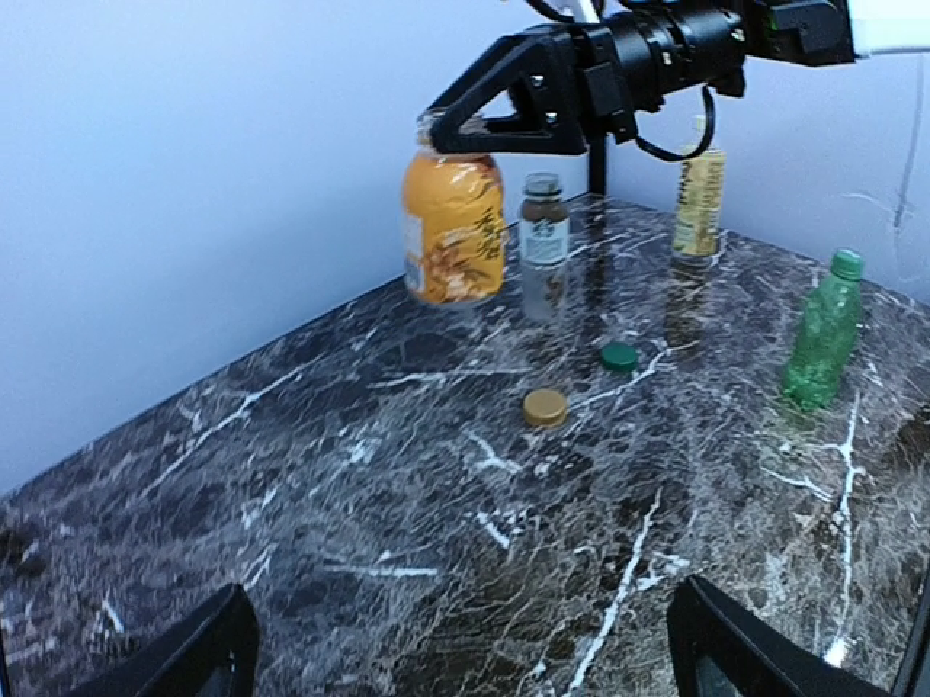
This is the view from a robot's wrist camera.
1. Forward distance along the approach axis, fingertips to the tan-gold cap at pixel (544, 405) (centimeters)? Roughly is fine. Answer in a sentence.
The axial distance from the jaws to the tan-gold cap at pixel (544, 405) is 32 centimeters.
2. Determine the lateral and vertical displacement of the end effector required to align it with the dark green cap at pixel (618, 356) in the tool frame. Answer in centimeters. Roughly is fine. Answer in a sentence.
To line the gripper up with the dark green cap at pixel (618, 356) in its own frame, it should move 16 centimeters right and 12 centimeters down.
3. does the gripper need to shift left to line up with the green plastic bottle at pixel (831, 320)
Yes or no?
No.
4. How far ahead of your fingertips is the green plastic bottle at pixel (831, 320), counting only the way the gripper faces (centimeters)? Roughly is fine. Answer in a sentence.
The along-axis distance from the fingertips to the green plastic bottle at pixel (831, 320) works out to 27 centimeters.
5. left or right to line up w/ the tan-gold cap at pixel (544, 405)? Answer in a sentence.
The tan-gold cap at pixel (544, 405) is positioned to the gripper's right.
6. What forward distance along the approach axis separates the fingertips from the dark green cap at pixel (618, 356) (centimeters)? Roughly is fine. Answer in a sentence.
To be level with the dark green cap at pixel (618, 356), the gripper must still advance 38 centimeters.
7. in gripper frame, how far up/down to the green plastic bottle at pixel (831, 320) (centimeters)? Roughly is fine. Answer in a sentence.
The TCP, moving up or down in the end effector's frame to center on the green plastic bottle at pixel (831, 320), needs to go 3 centimeters down.
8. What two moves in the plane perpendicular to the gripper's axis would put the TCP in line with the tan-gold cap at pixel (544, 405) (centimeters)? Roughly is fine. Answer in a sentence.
Aligning the claw with the tan-gold cap at pixel (544, 405) in gripper coordinates takes 8 centimeters right and 14 centimeters down.
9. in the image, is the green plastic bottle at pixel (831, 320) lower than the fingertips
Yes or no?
No.
